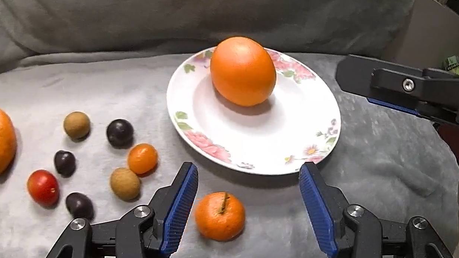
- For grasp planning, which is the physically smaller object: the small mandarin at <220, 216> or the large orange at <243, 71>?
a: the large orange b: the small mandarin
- b
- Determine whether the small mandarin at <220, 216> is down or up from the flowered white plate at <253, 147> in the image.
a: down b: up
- a
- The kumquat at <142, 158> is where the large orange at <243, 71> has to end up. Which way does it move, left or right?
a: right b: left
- b
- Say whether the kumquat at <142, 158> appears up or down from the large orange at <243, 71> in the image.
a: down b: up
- a
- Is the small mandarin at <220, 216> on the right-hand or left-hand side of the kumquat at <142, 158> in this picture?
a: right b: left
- a
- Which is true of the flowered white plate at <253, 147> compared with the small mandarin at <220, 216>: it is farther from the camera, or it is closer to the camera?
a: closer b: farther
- b
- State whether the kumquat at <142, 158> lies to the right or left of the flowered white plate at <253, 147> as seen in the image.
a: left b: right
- a
